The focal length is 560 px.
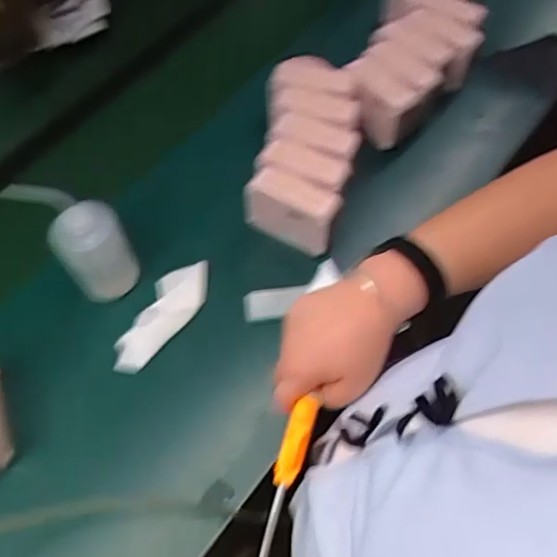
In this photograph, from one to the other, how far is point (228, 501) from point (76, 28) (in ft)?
2.856

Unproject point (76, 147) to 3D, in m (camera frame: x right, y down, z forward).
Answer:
(-0.475, -0.308, 1.302)

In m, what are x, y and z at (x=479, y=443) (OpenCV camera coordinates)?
(0.100, 0.082, 0.280)

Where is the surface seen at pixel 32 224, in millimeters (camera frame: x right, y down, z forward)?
(-363, -80, 819)

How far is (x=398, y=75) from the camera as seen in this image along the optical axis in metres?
0.832

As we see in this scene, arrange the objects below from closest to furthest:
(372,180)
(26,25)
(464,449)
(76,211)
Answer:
1. (464,449)
2. (76,211)
3. (372,180)
4. (26,25)

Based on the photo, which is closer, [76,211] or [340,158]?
[76,211]

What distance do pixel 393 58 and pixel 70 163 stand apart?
0.862 meters

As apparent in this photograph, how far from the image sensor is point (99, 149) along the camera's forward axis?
136.3 centimetres

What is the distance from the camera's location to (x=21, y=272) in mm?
855

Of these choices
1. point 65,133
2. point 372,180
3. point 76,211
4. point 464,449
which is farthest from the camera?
point 65,133

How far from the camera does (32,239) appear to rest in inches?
32.86

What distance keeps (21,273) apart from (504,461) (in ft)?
2.562

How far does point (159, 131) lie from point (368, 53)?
69.7 centimetres

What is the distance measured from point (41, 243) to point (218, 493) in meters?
0.456

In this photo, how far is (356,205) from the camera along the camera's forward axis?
0.887 m

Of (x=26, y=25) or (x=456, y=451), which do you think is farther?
(x=26, y=25)

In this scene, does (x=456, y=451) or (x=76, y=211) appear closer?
(x=456, y=451)

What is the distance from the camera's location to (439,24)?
86.8 centimetres

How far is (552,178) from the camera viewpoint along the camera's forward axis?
1.434ft

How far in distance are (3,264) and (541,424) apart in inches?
31.18

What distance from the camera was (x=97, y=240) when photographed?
0.682 m

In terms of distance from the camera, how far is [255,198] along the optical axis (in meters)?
0.768
